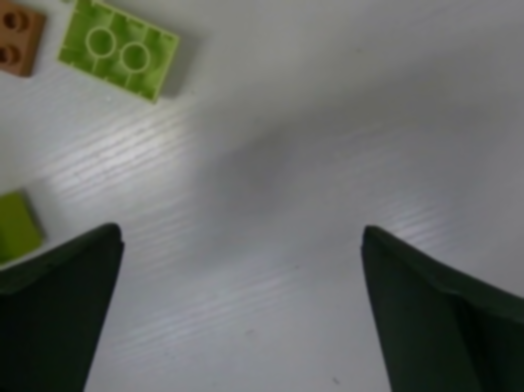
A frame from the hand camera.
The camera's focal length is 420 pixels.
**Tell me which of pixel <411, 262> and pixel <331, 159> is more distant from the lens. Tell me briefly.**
pixel <331, 159>

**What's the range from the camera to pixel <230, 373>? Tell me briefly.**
Roughly 0.241 meters.

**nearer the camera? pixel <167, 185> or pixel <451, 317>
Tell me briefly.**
Pixel <451, 317> is closer.

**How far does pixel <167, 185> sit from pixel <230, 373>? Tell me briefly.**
I'd say 0.113 meters.

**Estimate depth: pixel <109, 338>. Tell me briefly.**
Looks like 0.236 meters.

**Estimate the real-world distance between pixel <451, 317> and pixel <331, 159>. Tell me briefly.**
About 0.137 meters.

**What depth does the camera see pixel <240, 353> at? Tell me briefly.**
The camera is 0.238 meters from pixel <240, 353>.

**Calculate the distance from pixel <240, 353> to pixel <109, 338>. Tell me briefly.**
Estimated: 0.073 meters.

